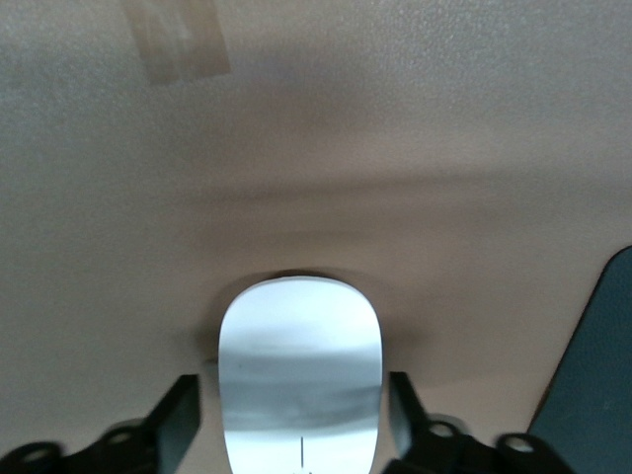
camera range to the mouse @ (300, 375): 5.5 in
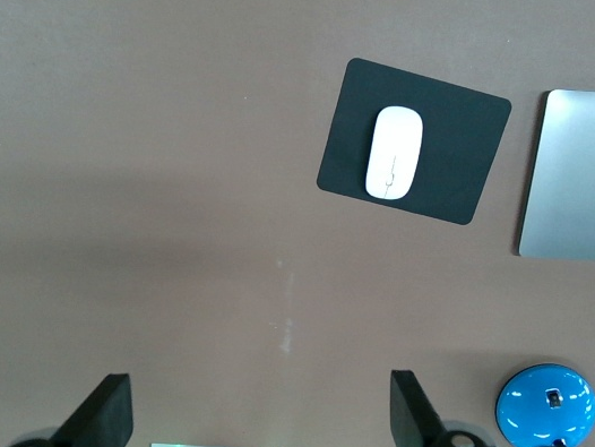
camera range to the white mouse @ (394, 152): 20.4 in
